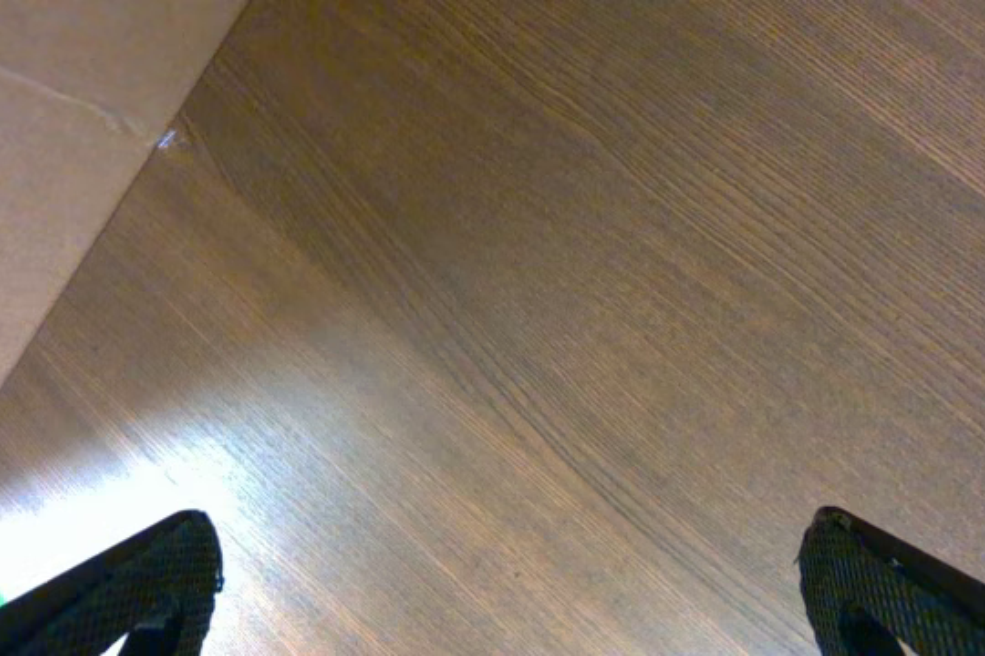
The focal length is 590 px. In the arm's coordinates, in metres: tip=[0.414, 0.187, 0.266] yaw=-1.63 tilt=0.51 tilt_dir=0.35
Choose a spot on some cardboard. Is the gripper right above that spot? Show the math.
Cardboard: pixel (62, 73)
Going straight down, the gripper lands at: (612, 390)
Gap right in the picture ≈ -0.332 m
Gap up in the picture ≈ 0.190 m
Picture right, in the arm's axes = (cos(yaw), sin(yaw)) = (cos(-1.63), sin(-1.63)) = (-0.059, -0.998)
Picture up, in the arm's axes = (-sin(yaw), cos(yaw)) = (0.998, -0.059)
Move = gap right · picture right + gap up · picture up = -0.332 · (-0.059, -0.998) + 0.190 · (0.998, -0.059) = (0.209, 0.320) m
New position = tip + move = (0.414, 0.187) + (0.209, 0.320) = (0.623, 0.507) m
Distance to move = √(0.209² + 0.320²) = 0.382 m
Lined up (within 0.02 m)? 0.382 ≥ 0.02, so no
